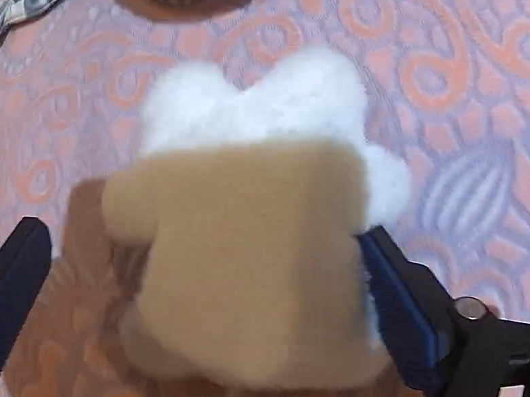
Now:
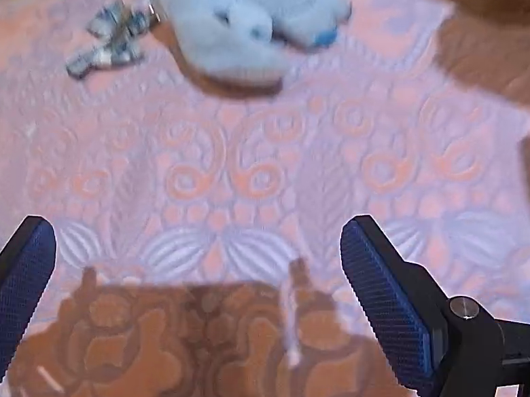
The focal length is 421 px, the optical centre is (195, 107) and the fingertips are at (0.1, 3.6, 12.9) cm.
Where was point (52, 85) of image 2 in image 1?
out of view
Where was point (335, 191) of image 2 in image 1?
[373, 121]
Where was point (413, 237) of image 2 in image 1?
[493, 170]
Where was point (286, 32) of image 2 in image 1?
out of view
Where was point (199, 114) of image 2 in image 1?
[151, 51]
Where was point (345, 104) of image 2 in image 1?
out of view
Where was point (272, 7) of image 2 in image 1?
out of view
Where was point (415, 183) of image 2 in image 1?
[478, 89]
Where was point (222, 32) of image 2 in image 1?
out of view
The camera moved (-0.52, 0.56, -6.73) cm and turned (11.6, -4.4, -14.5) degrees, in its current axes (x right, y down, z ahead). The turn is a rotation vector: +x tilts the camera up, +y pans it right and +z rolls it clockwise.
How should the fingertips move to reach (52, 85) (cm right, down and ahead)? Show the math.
In image 1: out of view, so can't triangulate
Depth ~ 31.1 cm
Right of the camera ~ -11.0 cm
Down from the camera ~ -1.7 cm
Offset = (right, down, depth) - fingertips = (-11.0, -1.7, 31.1) - (0.1, 3.6, 12.9) = (-11.1, -5.3, 18.2) cm
Between the fingers? no
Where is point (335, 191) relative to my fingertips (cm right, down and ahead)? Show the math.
In image 1: (373, 121)
Lens distortion: noticeable, but triangulation still works here
With the camera's turn undone = (373, 121) rotated by (-11.6, 4.4, 14.5) degrees = (399, 262)
Shift in y = 262 - 191 = 71 px
Pixels from centre = 262 - 107 = 155 px
Depth = (focal length * move down - pixels from centre * move ahead) / shift = (421 * 0.56 - 155 * (-6.73)) / 71 = (235.76 - (-1043.15)) / 71 = 1278.91 / 71 = 18.0 cm
Right of the camera ~ 6.3 cm
Down from the camera ~ 3.8 cm
Offset = (right, down, depth) - fingertips = (6.3, 3.8, 18.0) - (0.1, 3.6, 12.9) = (6.2, 0.2, 5.1) cm
Between the fingers? no
